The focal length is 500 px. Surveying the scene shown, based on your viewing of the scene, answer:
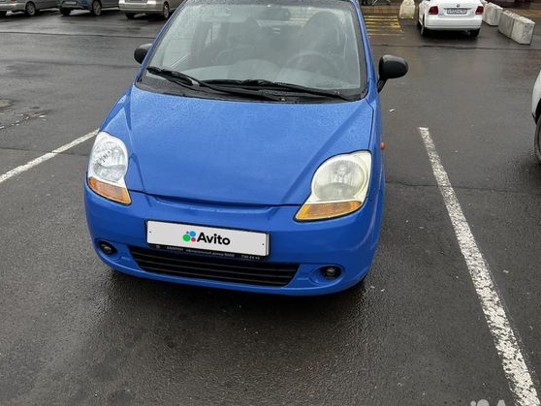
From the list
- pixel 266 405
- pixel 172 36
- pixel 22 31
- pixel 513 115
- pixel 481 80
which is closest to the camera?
pixel 266 405

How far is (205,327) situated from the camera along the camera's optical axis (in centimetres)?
292

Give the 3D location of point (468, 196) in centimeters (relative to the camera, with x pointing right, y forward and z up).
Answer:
(187, 479, 6)

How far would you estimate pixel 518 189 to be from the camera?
4.94 metres

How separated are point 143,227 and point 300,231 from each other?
0.82 metres

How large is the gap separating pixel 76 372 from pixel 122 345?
0.28 meters

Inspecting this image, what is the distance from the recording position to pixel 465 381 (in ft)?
8.52

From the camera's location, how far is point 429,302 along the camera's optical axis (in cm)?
321

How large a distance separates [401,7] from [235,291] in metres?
20.8

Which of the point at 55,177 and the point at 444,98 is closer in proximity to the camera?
the point at 55,177

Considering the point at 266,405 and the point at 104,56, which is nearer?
the point at 266,405

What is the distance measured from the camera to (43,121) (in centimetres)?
689

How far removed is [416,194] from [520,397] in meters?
2.50

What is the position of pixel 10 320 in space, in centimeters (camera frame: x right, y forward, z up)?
(-155, 294, -70)

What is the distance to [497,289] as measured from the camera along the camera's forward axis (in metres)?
3.36

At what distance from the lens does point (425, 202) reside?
462cm

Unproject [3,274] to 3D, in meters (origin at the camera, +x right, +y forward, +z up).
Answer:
(-1.82, 3.38, -0.49)

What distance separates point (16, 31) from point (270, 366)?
59.2ft

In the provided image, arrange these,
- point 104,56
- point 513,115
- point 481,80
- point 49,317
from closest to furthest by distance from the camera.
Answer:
point 49,317 < point 513,115 < point 481,80 < point 104,56

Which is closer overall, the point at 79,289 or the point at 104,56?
the point at 79,289

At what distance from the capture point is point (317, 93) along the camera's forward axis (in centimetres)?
340

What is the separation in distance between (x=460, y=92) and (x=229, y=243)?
7.61 meters

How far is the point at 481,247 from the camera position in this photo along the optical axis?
12.7 feet
